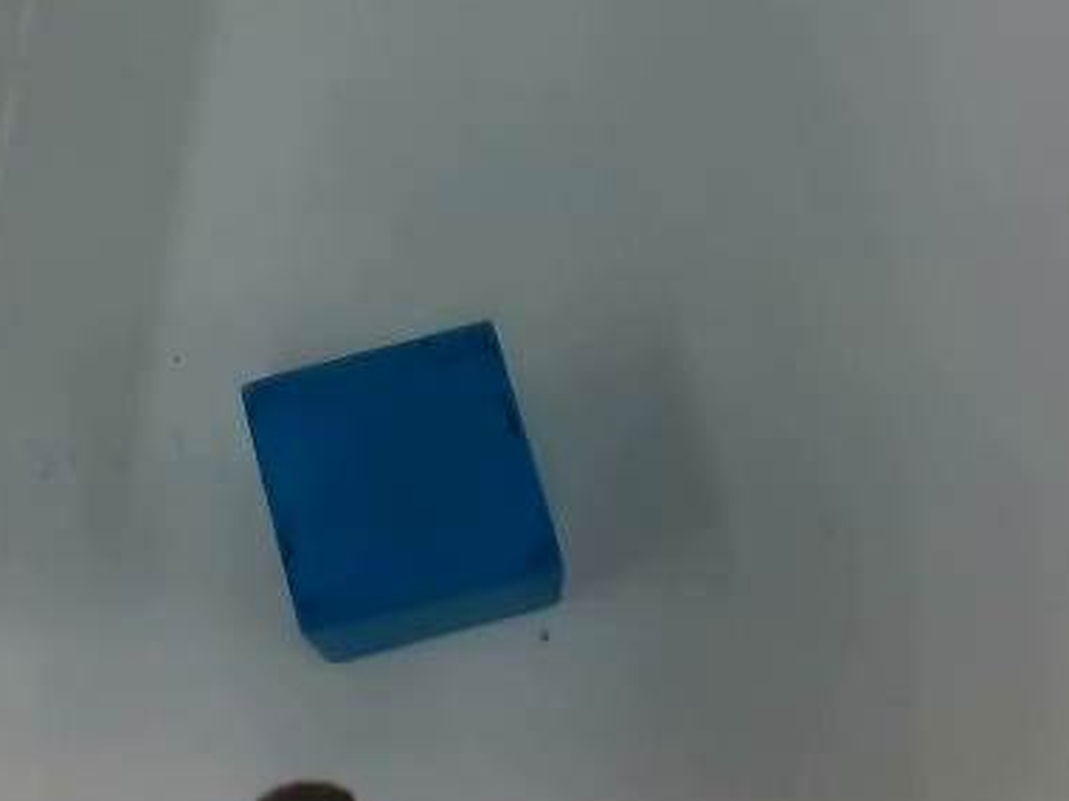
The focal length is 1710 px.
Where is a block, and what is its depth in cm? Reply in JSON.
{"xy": [395, 484], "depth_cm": 30.8}
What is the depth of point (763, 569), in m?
0.349
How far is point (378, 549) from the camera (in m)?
0.305
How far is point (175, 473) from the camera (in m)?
0.362
